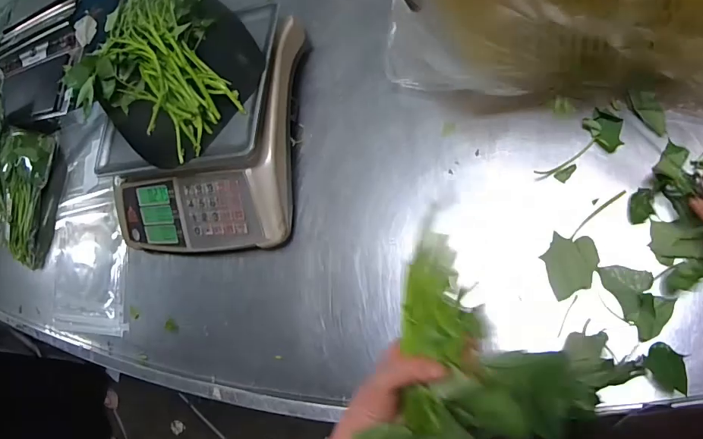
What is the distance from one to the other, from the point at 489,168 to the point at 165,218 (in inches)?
18.89

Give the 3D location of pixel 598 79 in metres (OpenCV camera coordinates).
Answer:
(0.290, -0.169, 0.485)

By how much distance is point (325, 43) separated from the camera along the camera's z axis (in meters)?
0.70

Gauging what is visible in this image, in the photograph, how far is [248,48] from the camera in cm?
60.4

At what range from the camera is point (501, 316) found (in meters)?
0.51

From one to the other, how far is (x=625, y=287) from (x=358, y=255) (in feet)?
1.08

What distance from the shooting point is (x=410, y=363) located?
34.4 centimetres

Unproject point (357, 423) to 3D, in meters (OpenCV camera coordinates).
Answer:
(-0.004, 0.162, 0.352)

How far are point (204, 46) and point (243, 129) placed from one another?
17.6 centimetres

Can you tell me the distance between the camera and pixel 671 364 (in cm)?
42.3

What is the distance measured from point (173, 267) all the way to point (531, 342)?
1.748ft

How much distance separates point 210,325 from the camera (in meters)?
0.66

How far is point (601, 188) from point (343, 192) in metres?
0.34

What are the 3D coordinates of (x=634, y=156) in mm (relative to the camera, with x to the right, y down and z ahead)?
(350, -76, 503)

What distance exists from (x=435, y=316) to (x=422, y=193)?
10.70 inches

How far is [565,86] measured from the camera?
510mm

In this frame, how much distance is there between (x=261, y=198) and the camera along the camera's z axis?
1.998 feet

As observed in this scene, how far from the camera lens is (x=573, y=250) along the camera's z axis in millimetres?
484
